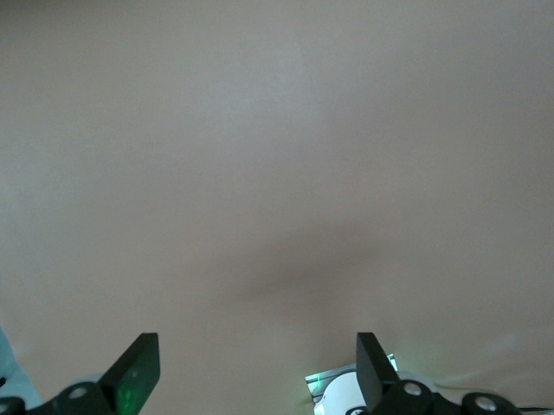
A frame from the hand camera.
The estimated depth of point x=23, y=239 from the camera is 66.5 cm.
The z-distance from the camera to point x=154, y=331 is 69.9 cm.
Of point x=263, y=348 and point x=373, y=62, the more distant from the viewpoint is point x=263, y=348.
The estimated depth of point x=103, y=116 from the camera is 61.6 cm.
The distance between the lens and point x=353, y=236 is 65.1 cm.
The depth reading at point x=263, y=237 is 65.5 cm.
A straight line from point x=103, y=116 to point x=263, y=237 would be 37.4 cm long.
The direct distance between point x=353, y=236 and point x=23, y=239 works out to 65.6 cm.
